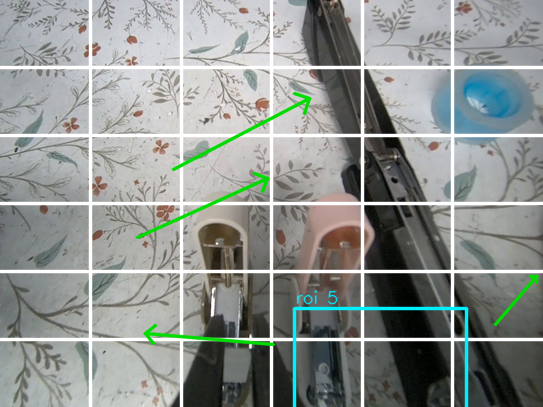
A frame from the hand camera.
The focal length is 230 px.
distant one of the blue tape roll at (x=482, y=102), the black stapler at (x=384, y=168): blue tape roll
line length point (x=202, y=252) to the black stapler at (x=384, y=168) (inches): 4.5
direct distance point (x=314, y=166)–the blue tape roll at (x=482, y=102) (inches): 5.1
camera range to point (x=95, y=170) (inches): 6.3
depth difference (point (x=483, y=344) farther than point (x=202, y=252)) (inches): 1.0
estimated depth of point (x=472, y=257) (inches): 6.4
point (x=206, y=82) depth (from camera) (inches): 7.5
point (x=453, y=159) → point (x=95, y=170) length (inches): 10.5
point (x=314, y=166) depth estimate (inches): 6.8
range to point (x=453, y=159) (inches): 7.2
